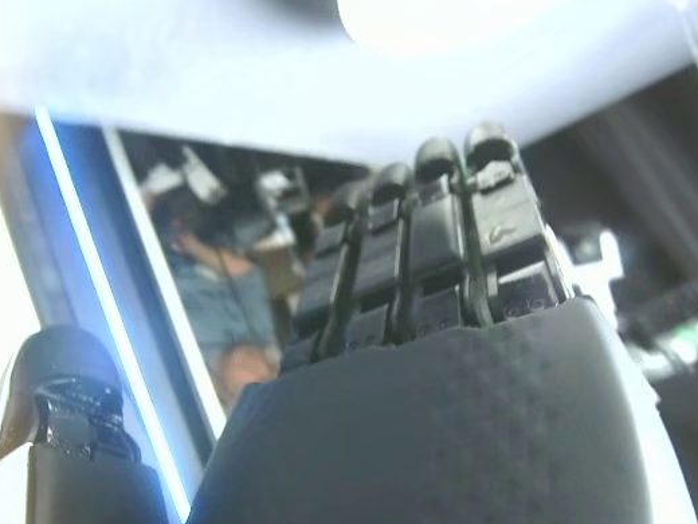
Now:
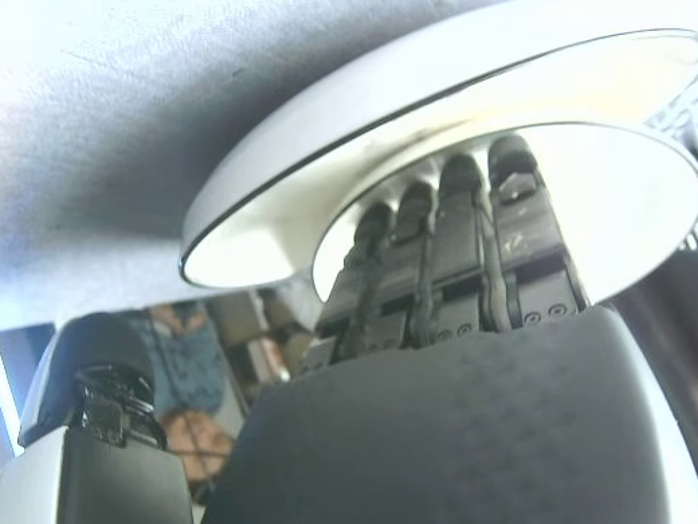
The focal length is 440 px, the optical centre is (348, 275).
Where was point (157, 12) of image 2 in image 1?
out of view
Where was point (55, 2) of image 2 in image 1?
out of view
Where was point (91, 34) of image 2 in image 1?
out of view
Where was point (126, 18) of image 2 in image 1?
out of view
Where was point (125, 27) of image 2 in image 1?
out of view
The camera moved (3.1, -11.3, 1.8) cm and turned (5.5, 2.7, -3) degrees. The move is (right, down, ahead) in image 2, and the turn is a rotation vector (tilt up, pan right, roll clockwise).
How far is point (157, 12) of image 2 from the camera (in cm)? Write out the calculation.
In image 1: out of view, so can't triangulate
Depth ≈ 7.7 cm
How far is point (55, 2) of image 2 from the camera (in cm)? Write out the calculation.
In image 1: out of view, so can't triangulate
Depth ≈ 6.7 cm
